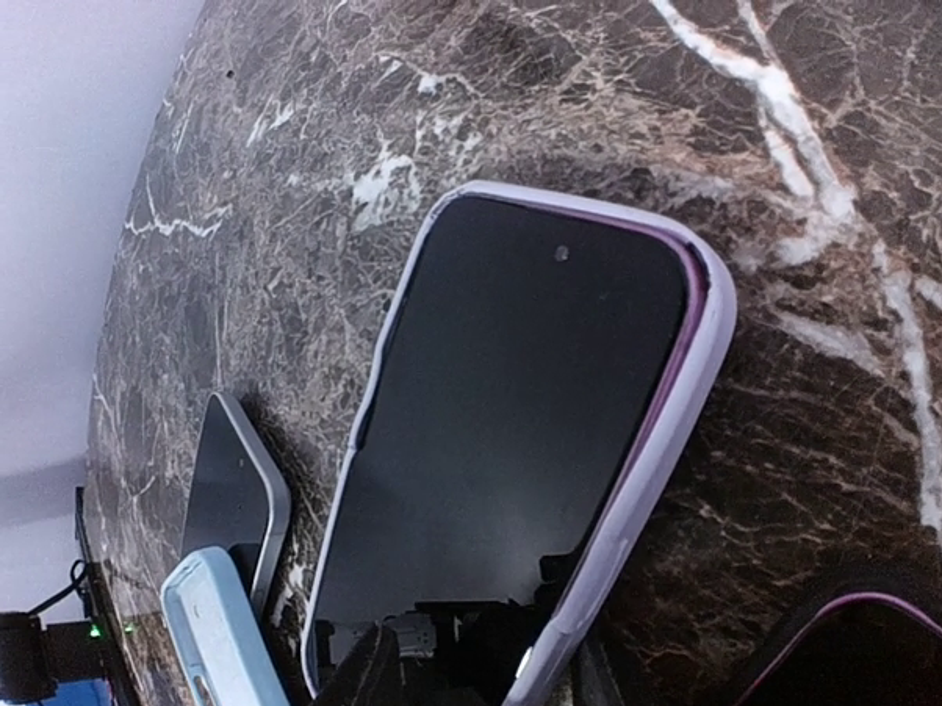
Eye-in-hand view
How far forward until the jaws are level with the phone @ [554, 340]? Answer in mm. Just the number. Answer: 21
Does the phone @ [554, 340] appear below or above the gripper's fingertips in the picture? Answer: above
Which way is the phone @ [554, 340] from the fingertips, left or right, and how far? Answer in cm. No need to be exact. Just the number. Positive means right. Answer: 1
